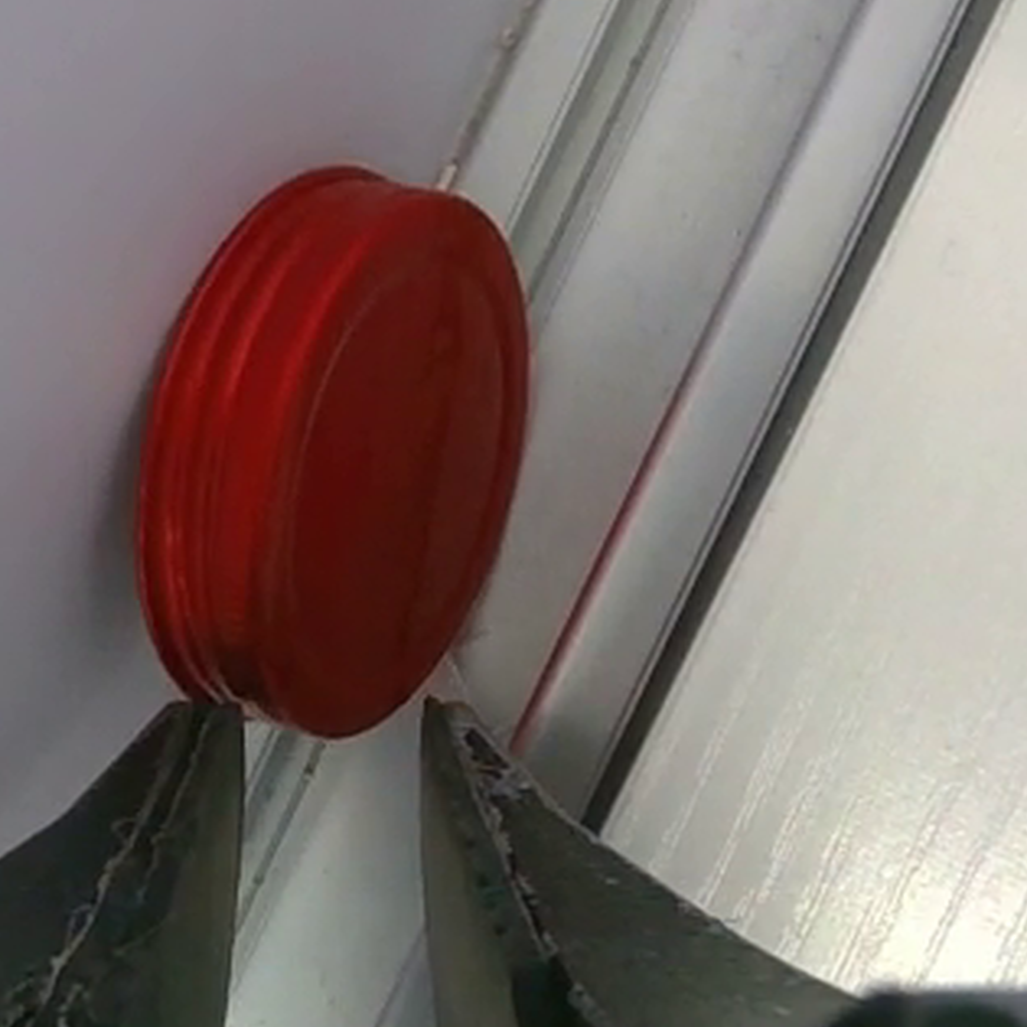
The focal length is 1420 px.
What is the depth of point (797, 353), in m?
0.144
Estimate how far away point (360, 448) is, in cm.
13.9
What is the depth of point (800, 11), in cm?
14.8
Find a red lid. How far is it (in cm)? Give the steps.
Pixel: (337, 409)
Edges: (261, 712), (404, 186)
Apparent span = √((404 - 261)² + (712 - 186)²) = 545 px
Real span ≈ 5.3 cm
Distance from the camera = focal length × real span / apparent span = 1420 × 5.3 / 545 = 13.8 cm
